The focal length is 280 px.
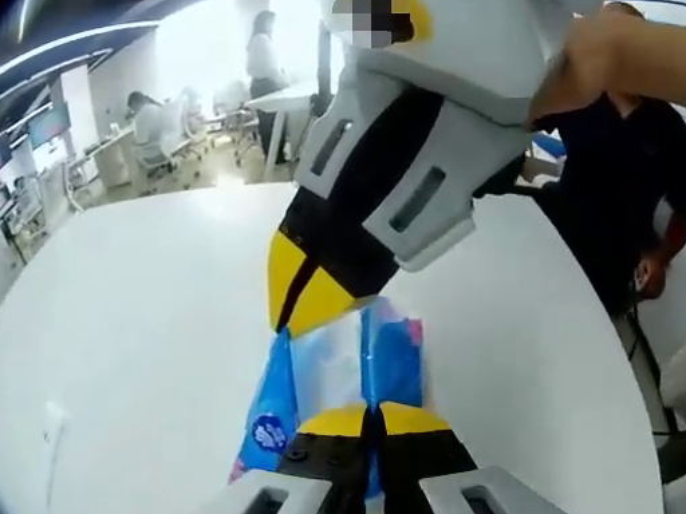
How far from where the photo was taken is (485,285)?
0.251m

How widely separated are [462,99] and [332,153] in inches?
2.26

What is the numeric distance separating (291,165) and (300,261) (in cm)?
256.1

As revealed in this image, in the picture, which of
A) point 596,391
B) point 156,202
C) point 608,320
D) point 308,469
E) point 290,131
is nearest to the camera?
point 308,469

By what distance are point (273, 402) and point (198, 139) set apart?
3637 mm

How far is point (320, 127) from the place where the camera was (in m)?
0.111

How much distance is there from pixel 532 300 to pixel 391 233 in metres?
0.222

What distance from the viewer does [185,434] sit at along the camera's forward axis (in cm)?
15.5

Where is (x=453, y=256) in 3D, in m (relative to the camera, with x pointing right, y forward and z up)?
(0.118, 0.287, 0.002)

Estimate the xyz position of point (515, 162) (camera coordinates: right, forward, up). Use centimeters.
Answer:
(5.7, 7.9, 3.3)

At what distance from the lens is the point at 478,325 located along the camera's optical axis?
21.6 centimetres

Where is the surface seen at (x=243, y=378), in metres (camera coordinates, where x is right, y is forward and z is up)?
(-0.079, 0.194, -0.091)

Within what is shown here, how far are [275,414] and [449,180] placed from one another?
118 millimetres

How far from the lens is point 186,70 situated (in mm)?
3308

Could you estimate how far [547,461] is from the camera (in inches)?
4.55

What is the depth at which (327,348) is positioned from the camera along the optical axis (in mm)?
127

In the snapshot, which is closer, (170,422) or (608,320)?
(170,422)

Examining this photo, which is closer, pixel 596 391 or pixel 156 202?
pixel 596 391

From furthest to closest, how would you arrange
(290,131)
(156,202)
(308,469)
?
(290,131)
(156,202)
(308,469)

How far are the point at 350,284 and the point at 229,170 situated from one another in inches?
119.29

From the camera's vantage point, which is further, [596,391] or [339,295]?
[596,391]

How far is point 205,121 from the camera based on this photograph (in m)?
3.321

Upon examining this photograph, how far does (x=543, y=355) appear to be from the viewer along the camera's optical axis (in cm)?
18.3
